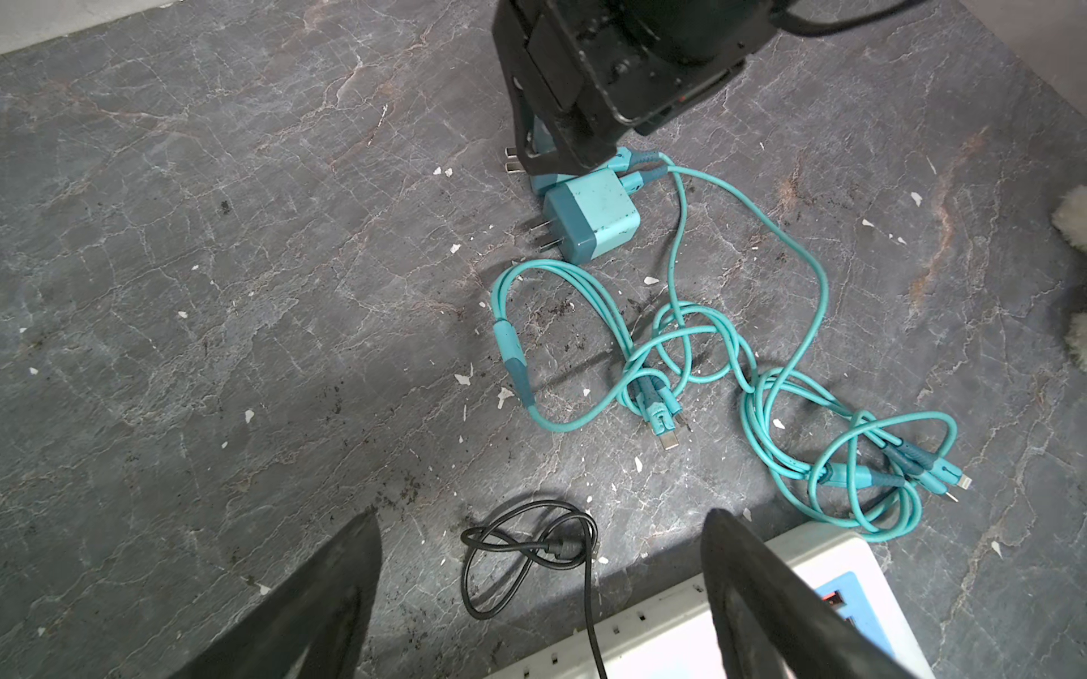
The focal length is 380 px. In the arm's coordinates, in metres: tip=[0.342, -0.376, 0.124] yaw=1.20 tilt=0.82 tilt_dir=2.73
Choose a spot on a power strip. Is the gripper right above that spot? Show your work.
Power strip: pixel (658, 640)
Where the gripper would land: (530, 506)
Gap right in the image: about 0.054 m
Gap up in the image: about -0.047 m
Image right, in the arm's axes = (cos(yaw), sin(yaw)) = (cos(1.20), sin(1.20)) = (0.362, 0.932)
Image up, in the arm's axes = (-sin(yaw), cos(yaw)) = (-0.932, 0.362)
Move = gap right * image right + gap up * image up = 0.054 * (0.362, 0.932) + (-0.047) * (-0.932, 0.362) = (0.063, 0.033) m
Target = tip + move = (0.342, -0.376) + (0.063, 0.033) = (0.405, -0.343) m
Distance to move = sqrt(0.063^2 + 0.033^2) = 0.071 m
Lined up (within 0.02 m)? 0.071 >= 0.02, so no
